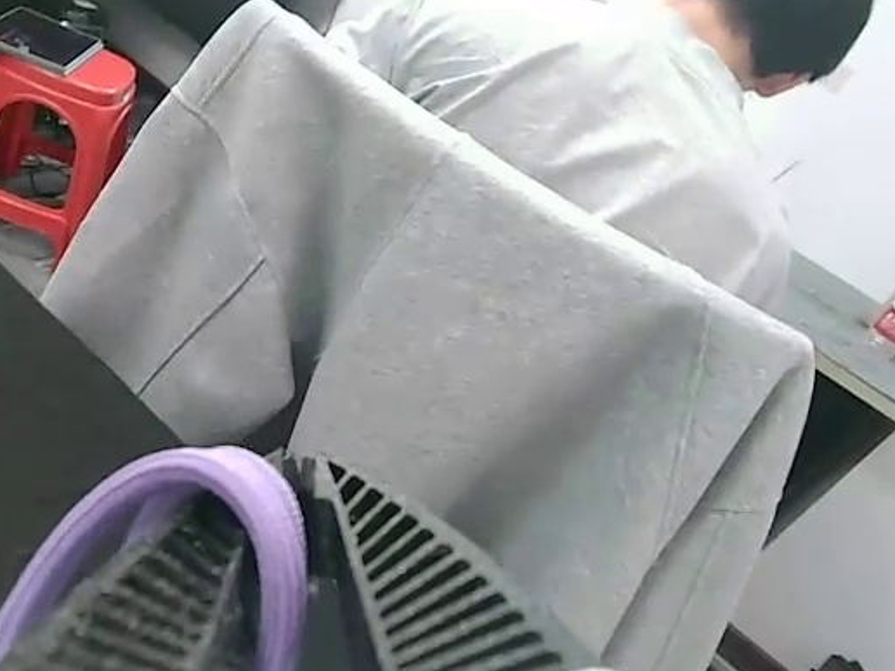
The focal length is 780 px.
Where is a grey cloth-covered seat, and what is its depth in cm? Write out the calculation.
Position in the image: (496, 358)
Opposite edges: (128, 158), (757, 554)
Apparent size = √((757 - 128)² + (554 - 158)²) = 743 px
Physical size ≈ 51.6 cm
Distance from the camera = focal length × physical size / apparent size = 780 × 51.6 / 743 = 54.2 cm
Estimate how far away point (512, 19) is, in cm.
65.8
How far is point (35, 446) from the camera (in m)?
0.431
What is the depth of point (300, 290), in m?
0.553
